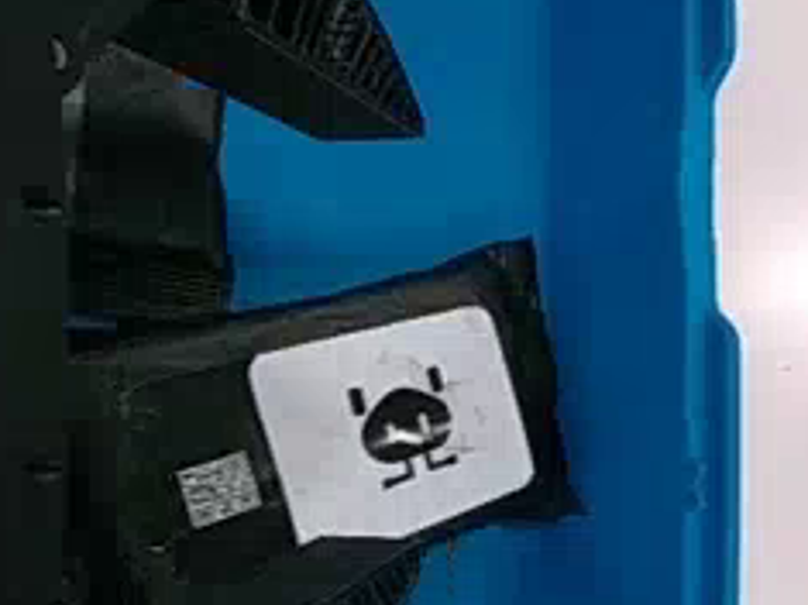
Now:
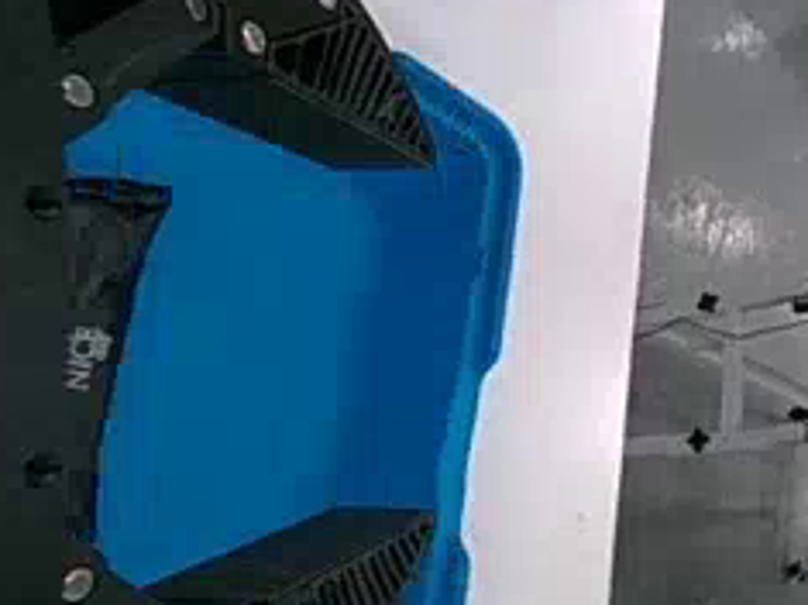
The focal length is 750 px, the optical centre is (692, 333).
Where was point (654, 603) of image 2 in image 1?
out of view
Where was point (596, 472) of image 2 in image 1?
out of view
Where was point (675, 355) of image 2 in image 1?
out of view
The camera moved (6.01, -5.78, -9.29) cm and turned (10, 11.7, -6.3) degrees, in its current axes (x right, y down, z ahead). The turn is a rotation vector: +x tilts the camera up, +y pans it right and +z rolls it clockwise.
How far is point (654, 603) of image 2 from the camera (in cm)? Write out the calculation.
In image 1: out of view, so can't triangulate
Depth by eye ≈ 171.7 cm
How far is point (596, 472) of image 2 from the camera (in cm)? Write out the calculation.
In image 1: out of view, so can't triangulate
Depth by eye ≈ 50.0 cm
